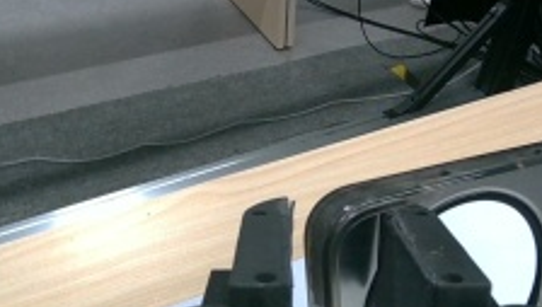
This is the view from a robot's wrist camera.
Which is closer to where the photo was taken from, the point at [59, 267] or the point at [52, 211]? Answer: the point at [59, 267]
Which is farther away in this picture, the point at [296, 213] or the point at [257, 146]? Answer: the point at [257, 146]
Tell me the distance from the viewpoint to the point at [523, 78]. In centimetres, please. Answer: 147 centimetres
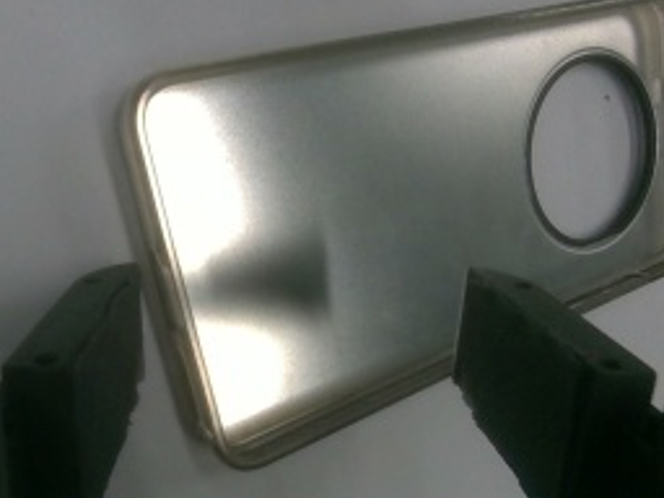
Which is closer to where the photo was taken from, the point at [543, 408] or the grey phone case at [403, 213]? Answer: the point at [543, 408]
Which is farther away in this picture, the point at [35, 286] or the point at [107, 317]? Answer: the point at [35, 286]
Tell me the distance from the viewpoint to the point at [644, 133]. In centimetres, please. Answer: 19 centimetres
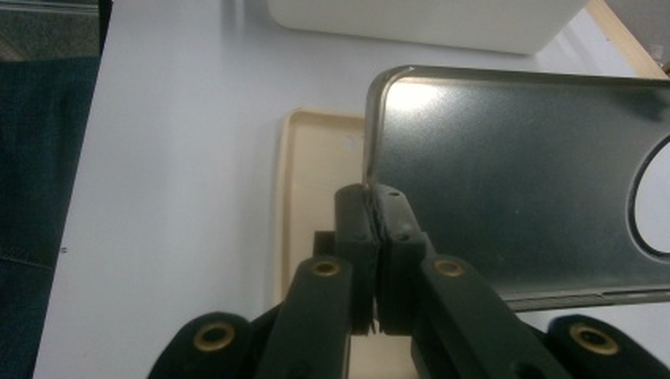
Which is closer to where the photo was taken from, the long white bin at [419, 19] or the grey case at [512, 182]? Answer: the grey case
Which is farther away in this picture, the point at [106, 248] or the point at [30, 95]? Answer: the point at [30, 95]
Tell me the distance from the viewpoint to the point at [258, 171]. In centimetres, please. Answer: 21 centimetres
